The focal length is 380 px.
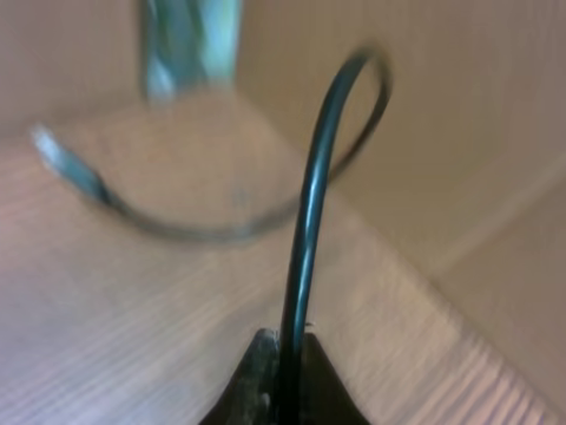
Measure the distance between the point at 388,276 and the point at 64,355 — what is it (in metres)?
0.171

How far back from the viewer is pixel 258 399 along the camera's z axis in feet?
0.200

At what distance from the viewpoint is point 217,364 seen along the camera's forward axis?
0.181 m

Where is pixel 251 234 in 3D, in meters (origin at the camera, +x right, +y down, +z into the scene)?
(-0.018, 0.013, 0.225)

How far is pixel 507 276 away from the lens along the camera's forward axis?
19.9 centimetres

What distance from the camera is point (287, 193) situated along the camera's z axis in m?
0.247

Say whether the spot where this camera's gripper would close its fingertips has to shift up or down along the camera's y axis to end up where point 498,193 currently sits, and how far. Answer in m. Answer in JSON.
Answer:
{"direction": "up", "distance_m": 0.044}

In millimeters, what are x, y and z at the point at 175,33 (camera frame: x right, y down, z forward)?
(-74, -123, 264)

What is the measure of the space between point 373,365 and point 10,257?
188 mm

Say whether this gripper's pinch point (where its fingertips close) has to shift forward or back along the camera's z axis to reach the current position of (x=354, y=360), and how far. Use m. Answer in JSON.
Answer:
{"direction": "forward", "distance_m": 0.100}

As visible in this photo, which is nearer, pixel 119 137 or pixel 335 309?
pixel 335 309

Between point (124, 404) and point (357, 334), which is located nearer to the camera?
point (124, 404)

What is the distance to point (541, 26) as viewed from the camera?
0.142m

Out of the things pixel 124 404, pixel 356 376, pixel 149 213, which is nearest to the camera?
pixel 124 404

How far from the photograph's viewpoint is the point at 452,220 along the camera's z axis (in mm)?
211

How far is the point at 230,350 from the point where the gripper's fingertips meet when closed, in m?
0.100

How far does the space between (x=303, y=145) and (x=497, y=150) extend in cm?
12.7

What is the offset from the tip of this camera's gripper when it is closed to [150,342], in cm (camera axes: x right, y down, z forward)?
(-6.5, 2.6, 8.5)

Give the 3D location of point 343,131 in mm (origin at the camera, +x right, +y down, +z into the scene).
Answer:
(39, -51, 241)

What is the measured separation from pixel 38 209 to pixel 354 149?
0.183 meters

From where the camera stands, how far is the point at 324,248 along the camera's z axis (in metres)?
0.230

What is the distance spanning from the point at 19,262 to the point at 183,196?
8.7 cm

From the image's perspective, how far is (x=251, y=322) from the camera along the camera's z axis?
7.68 inches

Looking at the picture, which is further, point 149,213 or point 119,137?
point 119,137

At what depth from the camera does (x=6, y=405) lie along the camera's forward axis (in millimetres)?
157

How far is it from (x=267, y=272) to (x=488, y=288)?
125 millimetres

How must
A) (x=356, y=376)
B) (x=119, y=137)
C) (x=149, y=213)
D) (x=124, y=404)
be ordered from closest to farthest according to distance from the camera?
(x=124, y=404) → (x=356, y=376) → (x=149, y=213) → (x=119, y=137)
